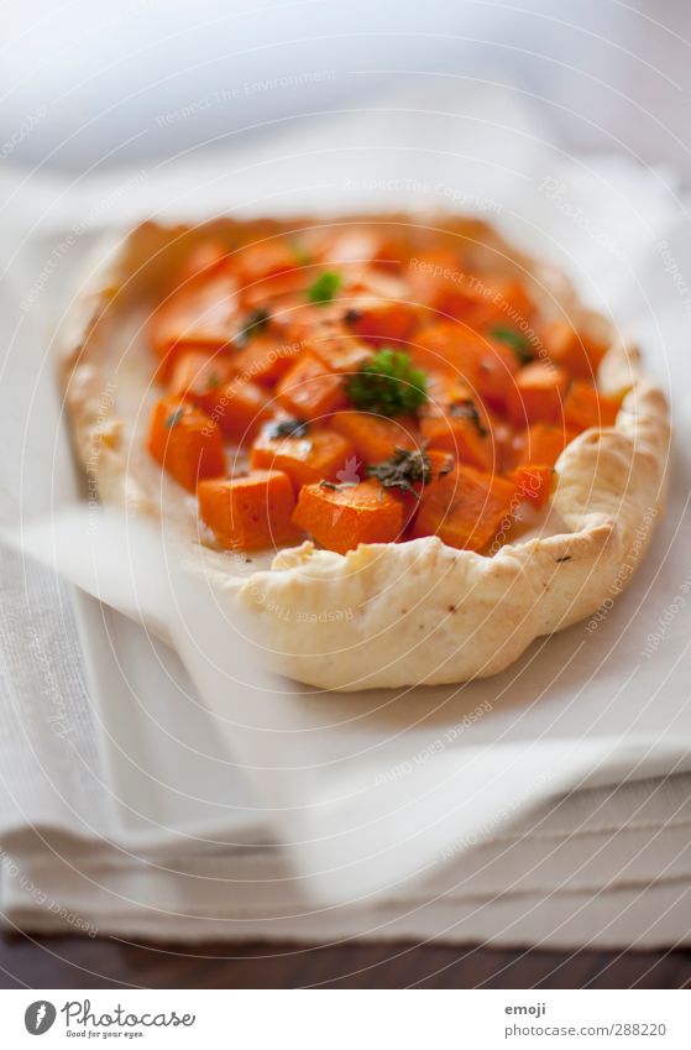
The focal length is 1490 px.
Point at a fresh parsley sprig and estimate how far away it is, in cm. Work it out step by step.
Position in the image: (387, 385)
Endpoints: (345, 385), (425, 385)
Apparent size = 425 − 345 = 80 px
True size ≈ 1.9 cm
Distance from the camera = focal length × true size ÷ apparent size = 1490 × 1.9 ÷ 80 = 35.4 cm
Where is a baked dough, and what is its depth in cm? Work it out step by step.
Position in the image: (376, 581)
Endpoints: (64, 379), (623, 586)
Apparent size = √((623 − 64)² + (586 − 379)²) = 596 px
True size ≈ 12.8 cm
Distance from the camera = focal length × true size ÷ apparent size = 1490 × 12.8 ÷ 596 = 32.0 cm
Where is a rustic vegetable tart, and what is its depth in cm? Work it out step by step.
Position in the image: (367, 433)
Endpoints: (71, 324), (649, 537)
Apparent size = √((649 − 71)² + (537 − 324)²) = 616 px
True size ≈ 14.6 cm
Distance from the camera = focal length × true size ÷ apparent size = 1490 × 14.6 ÷ 616 = 35.3 cm
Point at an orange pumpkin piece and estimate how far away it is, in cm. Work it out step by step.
Position in the image: (350, 515)
Endpoints: (296, 512), (403, 517)
Apparent size = √((403 − 296)² + (517 − 512)²) = 107 px
True size ≈ 2.4 cm
Distance from the camera = focal length × true size ÷ apparent size = 1490 × 2.4 ÷ 107 = 33.4 cm
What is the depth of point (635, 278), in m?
0.40
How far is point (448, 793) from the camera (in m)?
0.29
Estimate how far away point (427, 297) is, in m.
0.39
